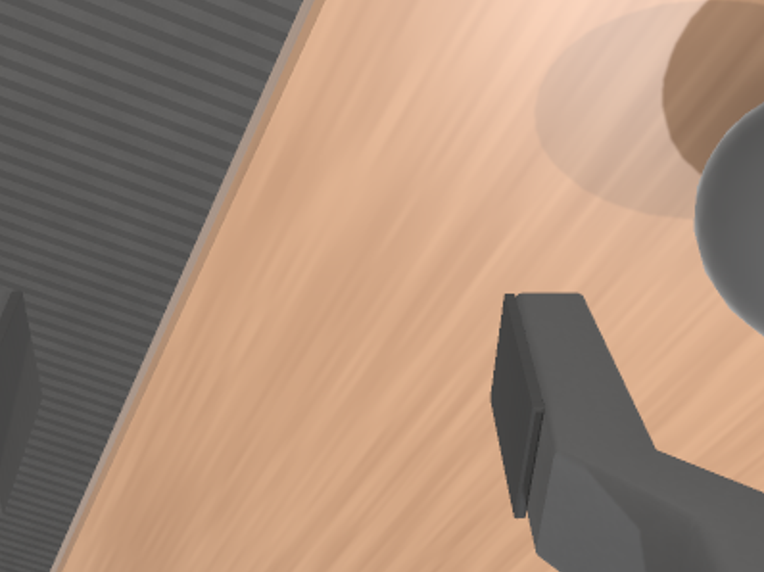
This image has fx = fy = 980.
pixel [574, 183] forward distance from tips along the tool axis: 10.6 cm
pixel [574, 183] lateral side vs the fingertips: right
